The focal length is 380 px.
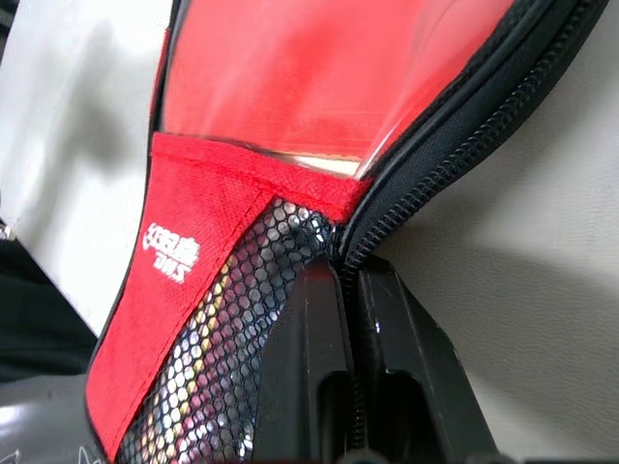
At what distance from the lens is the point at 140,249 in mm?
147

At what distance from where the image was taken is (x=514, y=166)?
0.10m

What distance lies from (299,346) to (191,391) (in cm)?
6.3

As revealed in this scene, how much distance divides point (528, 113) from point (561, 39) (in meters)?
0.01

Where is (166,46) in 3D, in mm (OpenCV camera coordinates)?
(-72, -96, 197)

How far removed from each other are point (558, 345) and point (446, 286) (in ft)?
0.09

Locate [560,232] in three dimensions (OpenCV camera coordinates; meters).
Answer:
(0.060, 0.000, 0.089)

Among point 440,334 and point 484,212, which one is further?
point 484,212

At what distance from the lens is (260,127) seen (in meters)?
0.13

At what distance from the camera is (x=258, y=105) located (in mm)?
133

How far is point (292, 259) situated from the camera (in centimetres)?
9.7

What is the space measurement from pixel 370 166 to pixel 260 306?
0.150 feet

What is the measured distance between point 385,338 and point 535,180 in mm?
60

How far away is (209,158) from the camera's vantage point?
0.414 ft

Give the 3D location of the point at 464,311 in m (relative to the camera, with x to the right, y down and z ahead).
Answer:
(0.042, 0.021, 0.099)

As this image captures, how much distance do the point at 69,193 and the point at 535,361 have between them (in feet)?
1.06

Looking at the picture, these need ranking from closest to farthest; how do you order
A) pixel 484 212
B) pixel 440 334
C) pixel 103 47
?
pixel 440 334, pixel 484 212, pixel 103 47

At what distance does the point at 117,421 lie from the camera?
130 mm

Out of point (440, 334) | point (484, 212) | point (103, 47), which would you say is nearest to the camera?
point (440, 334)

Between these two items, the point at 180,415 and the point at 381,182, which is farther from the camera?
the point at 180,415

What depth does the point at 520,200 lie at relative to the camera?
0.09m

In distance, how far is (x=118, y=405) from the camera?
0.434 ft

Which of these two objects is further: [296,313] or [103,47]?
[103,47]
